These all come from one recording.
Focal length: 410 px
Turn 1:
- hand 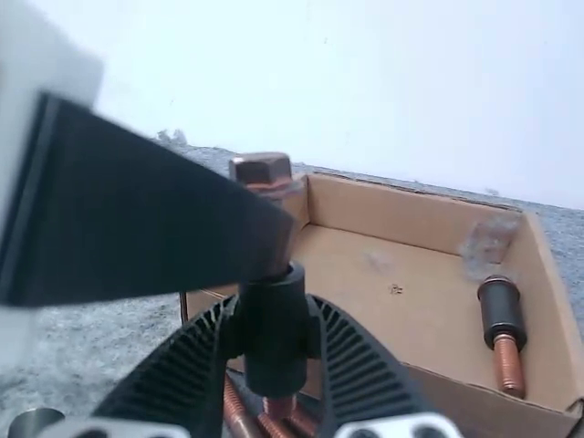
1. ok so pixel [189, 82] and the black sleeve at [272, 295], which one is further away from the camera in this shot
Pixel [189, 82]
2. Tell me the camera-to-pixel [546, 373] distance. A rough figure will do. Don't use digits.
Eighteen centimetres
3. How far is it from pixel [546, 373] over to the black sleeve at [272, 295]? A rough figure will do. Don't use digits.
Fourteen centimetres
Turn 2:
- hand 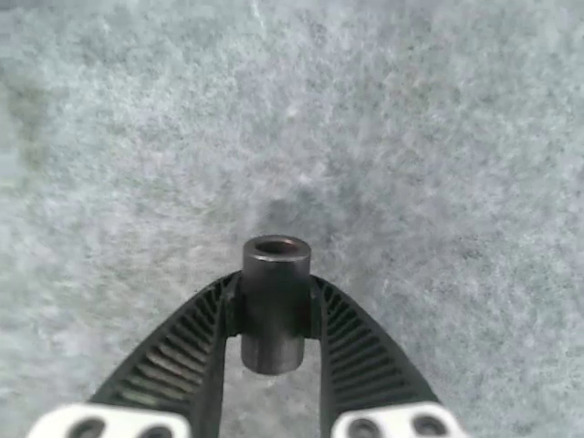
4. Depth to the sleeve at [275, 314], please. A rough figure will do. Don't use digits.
Eleven centimetres
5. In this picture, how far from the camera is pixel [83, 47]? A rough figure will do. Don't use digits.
Thirteen centimetres
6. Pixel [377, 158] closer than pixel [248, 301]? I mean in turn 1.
No
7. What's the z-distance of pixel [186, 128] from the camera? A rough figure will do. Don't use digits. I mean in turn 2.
Fourteen centimetres
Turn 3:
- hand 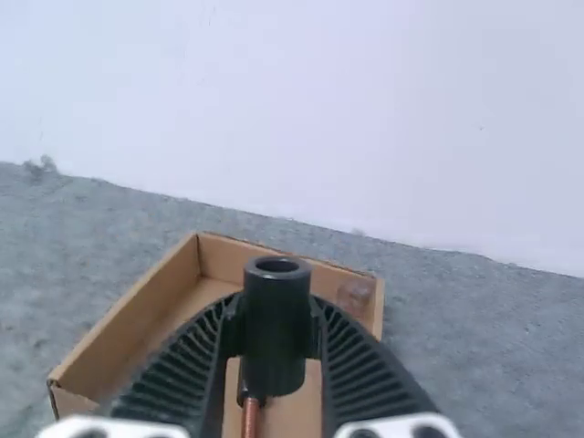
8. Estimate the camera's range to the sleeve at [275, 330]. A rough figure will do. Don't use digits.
Eleven centimetres
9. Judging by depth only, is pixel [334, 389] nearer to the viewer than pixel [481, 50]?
Yes
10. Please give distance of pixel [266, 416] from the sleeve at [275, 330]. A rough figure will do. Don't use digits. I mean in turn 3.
Sixteen centimetres
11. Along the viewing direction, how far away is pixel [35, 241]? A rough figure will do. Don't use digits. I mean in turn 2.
Thirteen centimetres
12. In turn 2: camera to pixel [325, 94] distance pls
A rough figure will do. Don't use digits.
Fourteen centimetres
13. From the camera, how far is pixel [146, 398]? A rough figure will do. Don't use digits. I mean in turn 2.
Eight centimetres
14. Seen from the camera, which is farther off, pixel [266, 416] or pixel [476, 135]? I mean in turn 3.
Pixel [476, 135]
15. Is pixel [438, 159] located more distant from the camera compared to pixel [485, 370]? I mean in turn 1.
Yes
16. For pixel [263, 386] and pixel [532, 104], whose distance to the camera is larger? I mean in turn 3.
Pixel [532, 104]
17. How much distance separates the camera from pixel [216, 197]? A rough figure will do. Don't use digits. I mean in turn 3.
Forty-five centimetres
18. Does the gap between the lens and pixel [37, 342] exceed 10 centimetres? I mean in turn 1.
Yes
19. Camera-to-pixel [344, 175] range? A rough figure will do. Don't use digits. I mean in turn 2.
Fourteen centimetres
